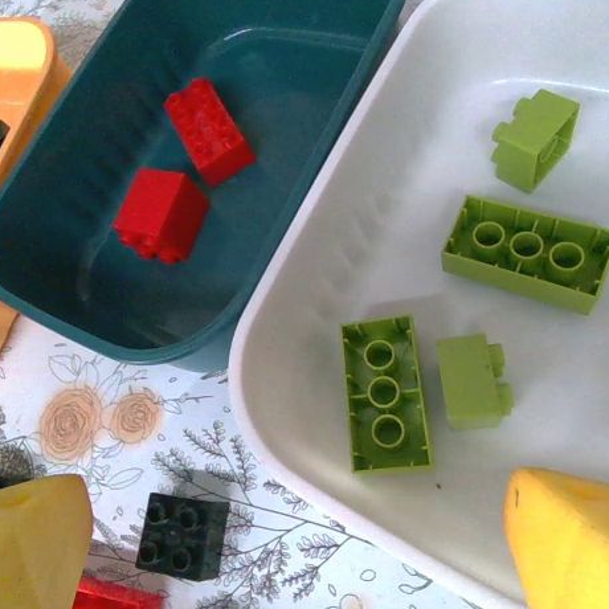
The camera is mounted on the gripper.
**If they were exactly equal in size, which would fill more of the frame: the red lego at 217,148 or the green brick at 470,362?**
the green brick

**From this camera angle, which side of the red lego at 217,148 should you avoid searching to find the lime-green lego at 547,258: right or left?**
left

**Suppose the wrist-camera picture is spun 180 degrees. Of the green brick at 470,362 or the red lego at 217,148, which ends up closer to the image's bottom?**
the red lego

**Slicing the image top to bottom at a point between the red lego at 217,148 and the green brick at 470,362, would the red lego at 217,148 be in the right or left half?**
left

**Suppose the wrist-camera picture is spun 180 degrees. Of the lime-green lego at 547,258 or the red lego at 217,148, which ends up closer to the image's bottom?**
the red lego

**Were both items moved onto the same ray from the camera without changing their distances, which would be the occluder, the red lego at 217,148 or the green brick at 470,362?**
the green brick

